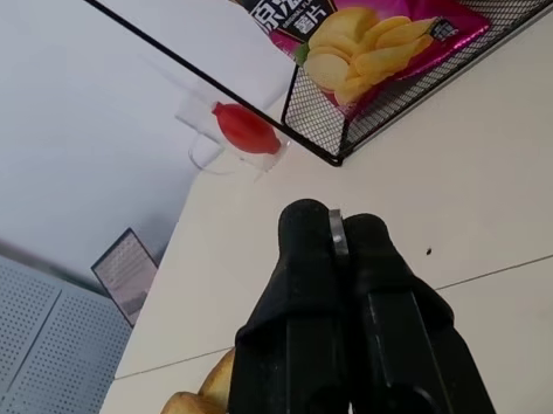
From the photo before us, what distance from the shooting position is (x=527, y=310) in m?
0.19

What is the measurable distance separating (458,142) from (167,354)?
1.293 ft

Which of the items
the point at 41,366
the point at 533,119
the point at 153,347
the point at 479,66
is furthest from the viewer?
the point at 41,366

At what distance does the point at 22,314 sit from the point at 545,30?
1.49m

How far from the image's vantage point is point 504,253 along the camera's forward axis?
0.21 metres

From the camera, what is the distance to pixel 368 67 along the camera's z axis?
0.34 meters

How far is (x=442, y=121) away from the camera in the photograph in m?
0.31

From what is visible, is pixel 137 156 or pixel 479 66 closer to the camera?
pixel 479 66

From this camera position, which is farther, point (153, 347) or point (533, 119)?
point (153, 347)

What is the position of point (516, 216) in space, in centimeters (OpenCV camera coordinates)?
(11.4, 0.5, 21.7)

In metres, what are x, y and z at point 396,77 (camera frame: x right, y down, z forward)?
(0.093, -0.100, 0.354)

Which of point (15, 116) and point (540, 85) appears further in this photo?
point (15, 116)

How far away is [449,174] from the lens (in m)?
0.27

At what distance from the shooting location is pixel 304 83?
0.41 m

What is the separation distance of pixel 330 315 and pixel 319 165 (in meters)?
0.38

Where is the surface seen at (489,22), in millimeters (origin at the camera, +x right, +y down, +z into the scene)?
(145, -125, 309)

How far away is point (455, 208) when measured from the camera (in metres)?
0.25

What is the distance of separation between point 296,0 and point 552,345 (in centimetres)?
25.2

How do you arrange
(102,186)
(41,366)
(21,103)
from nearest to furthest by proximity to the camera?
(21,103)
(102,186)
(41,366)

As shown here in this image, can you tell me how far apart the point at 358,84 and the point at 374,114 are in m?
0.04

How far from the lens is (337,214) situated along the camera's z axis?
96mm

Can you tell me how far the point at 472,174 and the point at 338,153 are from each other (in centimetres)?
15.6

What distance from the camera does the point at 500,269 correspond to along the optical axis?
0.687 feet
